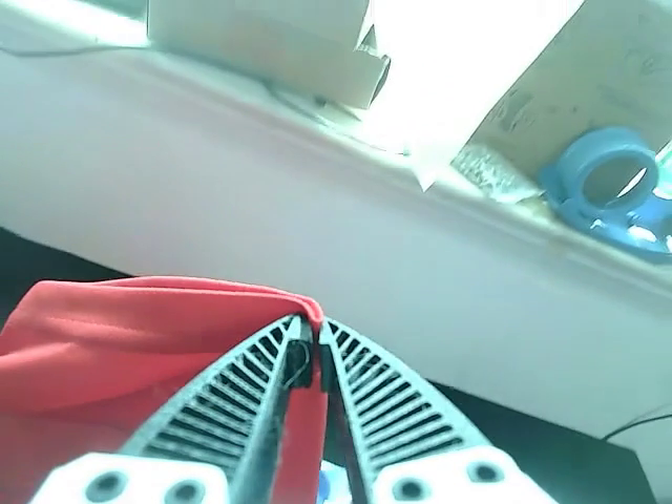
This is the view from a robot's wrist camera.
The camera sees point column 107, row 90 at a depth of 40.5 centimeters.
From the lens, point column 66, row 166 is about 46.4 centimeters away.
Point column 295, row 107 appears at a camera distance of 38.9 centimeters.
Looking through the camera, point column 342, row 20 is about 35.5 centimeters away.
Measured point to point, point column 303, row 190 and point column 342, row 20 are 14.8 centimeters apart.
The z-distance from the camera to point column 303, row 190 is 44.0 centimeters.
